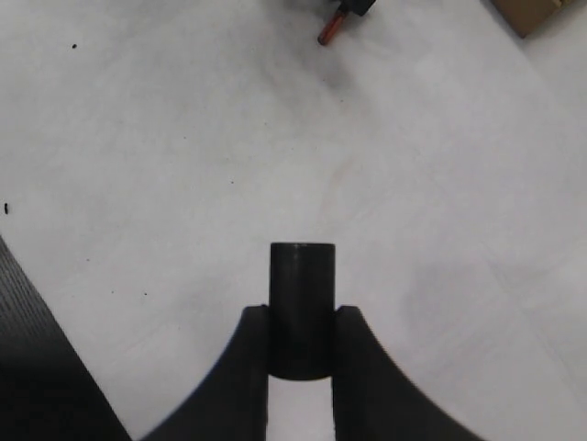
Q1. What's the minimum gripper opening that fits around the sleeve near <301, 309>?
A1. 0.017 m

